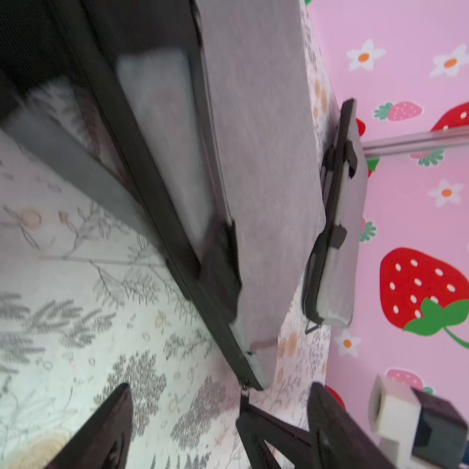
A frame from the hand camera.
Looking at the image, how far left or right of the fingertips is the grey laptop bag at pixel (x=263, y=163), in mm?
35 to the right
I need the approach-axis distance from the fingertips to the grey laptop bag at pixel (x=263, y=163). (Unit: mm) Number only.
169
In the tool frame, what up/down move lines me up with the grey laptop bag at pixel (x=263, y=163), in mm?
44 up
